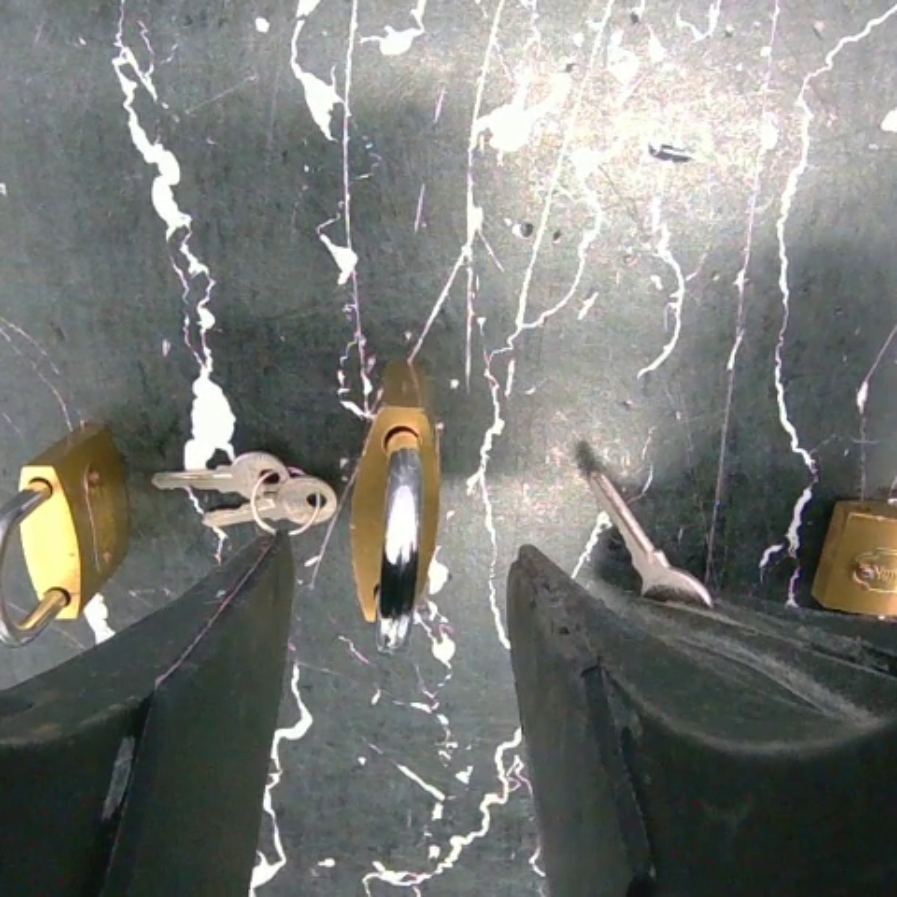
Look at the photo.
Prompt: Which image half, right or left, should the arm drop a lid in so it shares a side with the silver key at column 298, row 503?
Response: left

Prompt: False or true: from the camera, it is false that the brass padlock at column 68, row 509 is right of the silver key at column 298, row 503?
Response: true

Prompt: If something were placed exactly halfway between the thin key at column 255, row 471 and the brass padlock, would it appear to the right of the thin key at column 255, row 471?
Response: no

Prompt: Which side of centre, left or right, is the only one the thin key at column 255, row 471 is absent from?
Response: right

